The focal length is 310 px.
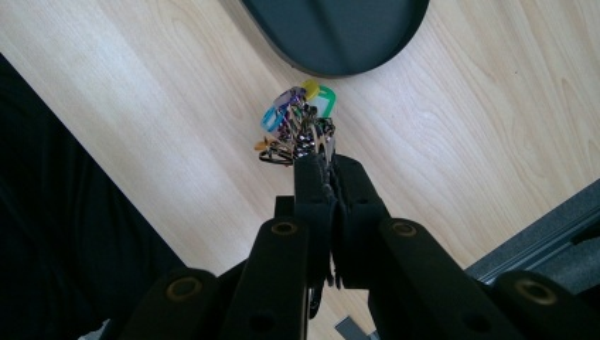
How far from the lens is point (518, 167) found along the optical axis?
12.98 inches

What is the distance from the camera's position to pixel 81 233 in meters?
0.333

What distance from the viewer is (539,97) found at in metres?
0.316

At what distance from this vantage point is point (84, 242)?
1.101 ft

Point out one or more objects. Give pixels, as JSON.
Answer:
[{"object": "tags", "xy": [297, 121]}]

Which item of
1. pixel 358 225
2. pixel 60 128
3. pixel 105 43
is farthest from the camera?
pixel 60 128

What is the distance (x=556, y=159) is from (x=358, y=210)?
367 millimetres

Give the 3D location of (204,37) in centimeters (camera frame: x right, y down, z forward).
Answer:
(-8.6, -12.0, 27.8)

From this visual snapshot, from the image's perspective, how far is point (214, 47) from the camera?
0.281 m

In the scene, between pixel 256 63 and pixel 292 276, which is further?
pixel 256 63

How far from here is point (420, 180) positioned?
0.321m

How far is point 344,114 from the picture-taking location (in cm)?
30.1

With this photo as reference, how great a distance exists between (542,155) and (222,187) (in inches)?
13.41

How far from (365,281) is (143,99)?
10.79 inches

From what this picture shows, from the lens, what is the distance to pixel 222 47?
281 millimetres

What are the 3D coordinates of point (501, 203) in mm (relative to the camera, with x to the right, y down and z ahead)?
(222, 37, 336)

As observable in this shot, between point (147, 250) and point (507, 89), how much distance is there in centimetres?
42.0

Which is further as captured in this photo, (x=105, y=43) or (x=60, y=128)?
(x=60, y=128)
